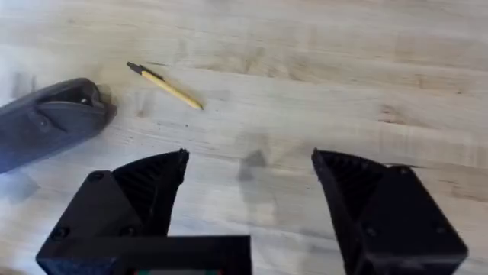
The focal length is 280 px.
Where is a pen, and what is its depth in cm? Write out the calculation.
Location: (164, 86)
Opposite edges: (128, 61), (203, 108)
Apparent size = sqrt((203 - 128)^2 + (108 - 61)^2) = 89 px
Real size: about 14.9 cm
Distance = focal length * real size / apparent size = 280 * 14.9 / 89 = 46.9 cm
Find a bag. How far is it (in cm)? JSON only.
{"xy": [48, 121], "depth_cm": 38.9}
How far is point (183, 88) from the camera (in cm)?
44.6
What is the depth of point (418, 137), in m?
0.403
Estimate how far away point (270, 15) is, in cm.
44.1
